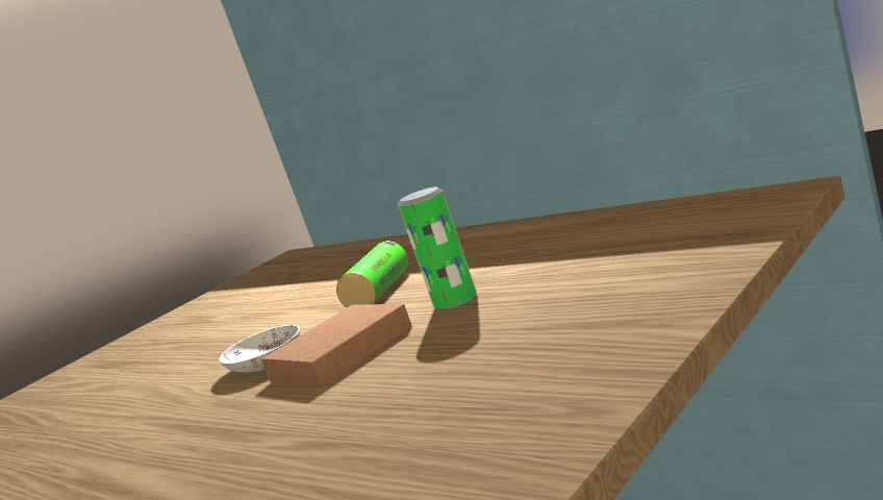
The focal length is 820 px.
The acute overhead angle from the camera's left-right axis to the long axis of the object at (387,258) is 72°.
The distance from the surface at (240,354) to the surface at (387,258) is 23.0 cm.
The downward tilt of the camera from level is 13°.
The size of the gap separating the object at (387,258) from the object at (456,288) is 9.7 cm.
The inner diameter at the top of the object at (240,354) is 9.5 cm.
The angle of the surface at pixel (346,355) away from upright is 0°.
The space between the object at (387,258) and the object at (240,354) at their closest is 7.6 cm.
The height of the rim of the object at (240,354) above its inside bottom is 2.2 cm.
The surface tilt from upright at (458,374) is 90°.
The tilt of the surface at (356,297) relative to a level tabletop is 90°.
